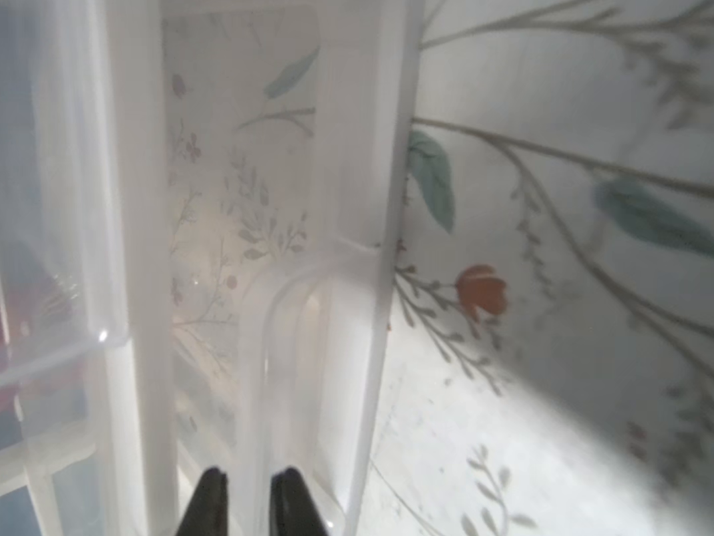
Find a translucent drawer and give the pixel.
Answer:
[326,261]

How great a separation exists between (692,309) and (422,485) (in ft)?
0.247

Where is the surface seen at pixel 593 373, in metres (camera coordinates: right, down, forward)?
(0.042, 0.018, 0.097)

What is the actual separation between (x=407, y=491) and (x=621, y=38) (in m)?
0.111

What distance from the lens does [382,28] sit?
0.106 m

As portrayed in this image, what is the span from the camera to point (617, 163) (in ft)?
0.285

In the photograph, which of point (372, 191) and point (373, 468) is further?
point (373, 468)

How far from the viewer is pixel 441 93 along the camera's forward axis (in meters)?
0.103

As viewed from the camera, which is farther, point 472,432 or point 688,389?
point 472,432

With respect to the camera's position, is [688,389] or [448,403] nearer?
[688,389]

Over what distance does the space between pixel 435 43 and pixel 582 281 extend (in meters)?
0.053

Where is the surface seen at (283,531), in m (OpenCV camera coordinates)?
(-0.013, 0.041, 0.077)

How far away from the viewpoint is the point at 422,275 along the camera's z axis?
4.57 inches

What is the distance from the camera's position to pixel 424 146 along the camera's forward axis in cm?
10.8

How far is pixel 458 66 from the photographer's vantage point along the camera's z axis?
0.099 m

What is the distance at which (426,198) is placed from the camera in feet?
0.362

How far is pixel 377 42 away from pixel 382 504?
12.1cm

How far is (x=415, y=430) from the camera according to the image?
0.128 m
